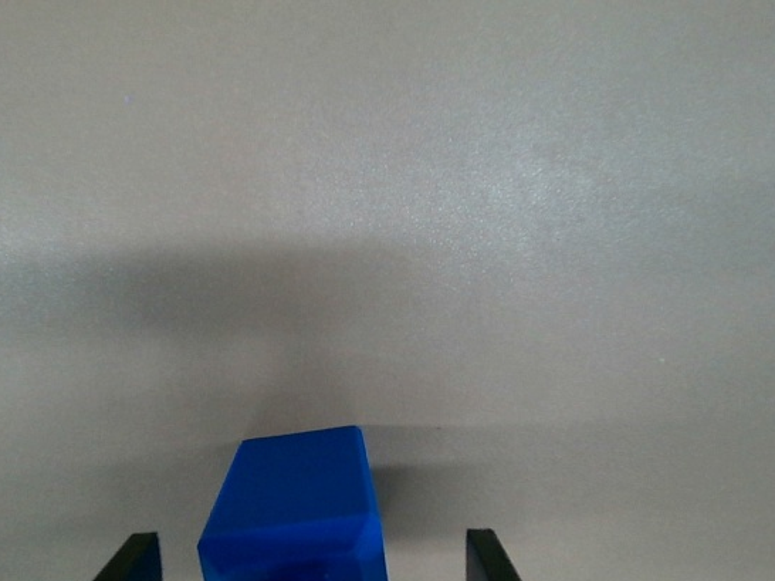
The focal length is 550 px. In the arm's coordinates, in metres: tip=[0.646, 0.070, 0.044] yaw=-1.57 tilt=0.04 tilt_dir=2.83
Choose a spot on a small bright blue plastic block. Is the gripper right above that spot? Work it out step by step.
Small bright blue plastic block: pixel (291, 547)
Going straight down, the gripper lands at: (318, 529)
Gap right in the image ≈ -0.005 m
Gap up in the image ≈ 0.005 m, after correcting for the viewing angle (in raw pixels, the point is below the landing spot)
Image right, in the arm's axes = (cos(yaw), sin(yaw)) = (cos(-1.57), sin(-1.57)) = (0.001, -1.000)
Image up, in the arm's axes = (-sin(yaw), cos(yaw)) = (1.000, 0.001)
Move = gap right * image right + gap up * image up = -0.005 * (0.001, -1.000) + 0.005 * (1.000, 0.001) = (0.005, 0.005) m
Goal = tip + move = (0.646, 0.070) + (0.005, 0.005) = (0.651, 0.075) m
Distance to move = sqrt(0.005^2 + 0.005^2) = 0.007 m
Lined up (within 0.02 m)? 0.007 < 0.02, so yes
